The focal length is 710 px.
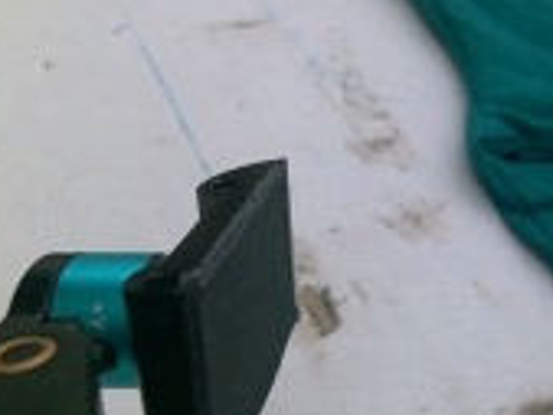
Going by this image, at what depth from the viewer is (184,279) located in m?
0.077

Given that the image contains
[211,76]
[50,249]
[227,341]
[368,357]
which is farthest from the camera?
[211,76]

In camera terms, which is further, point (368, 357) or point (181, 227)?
point (181, 227)

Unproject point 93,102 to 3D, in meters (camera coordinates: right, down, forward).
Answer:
(-0.058, -0.034, 0.249)

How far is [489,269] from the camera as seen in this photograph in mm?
178

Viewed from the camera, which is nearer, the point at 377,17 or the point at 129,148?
the point at 129,148

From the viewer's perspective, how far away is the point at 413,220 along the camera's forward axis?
194mm

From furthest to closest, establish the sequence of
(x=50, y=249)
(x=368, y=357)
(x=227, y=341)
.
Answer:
1. (x=50, y=249)
2. (x=368, y=357)
3. (x=227, y=341)

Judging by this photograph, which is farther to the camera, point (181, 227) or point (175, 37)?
point (175, 37)

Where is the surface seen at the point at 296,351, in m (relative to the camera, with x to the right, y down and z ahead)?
(0.005, 0.032, 0.163)

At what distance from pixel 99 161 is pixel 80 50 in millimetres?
72

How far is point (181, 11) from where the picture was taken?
299mm

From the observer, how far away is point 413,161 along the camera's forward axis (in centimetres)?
21.5

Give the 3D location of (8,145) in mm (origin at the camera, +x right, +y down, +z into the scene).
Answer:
(-77, -19, 233)

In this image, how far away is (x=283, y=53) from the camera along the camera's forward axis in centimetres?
27.0

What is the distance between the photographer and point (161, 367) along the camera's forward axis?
0.078m

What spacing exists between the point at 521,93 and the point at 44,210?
0.486 feet

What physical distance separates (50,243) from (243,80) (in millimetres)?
92

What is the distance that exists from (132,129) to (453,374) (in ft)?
0.431

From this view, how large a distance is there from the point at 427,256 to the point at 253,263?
0.333 ft

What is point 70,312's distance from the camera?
86 millimetres

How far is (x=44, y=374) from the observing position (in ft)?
0.230
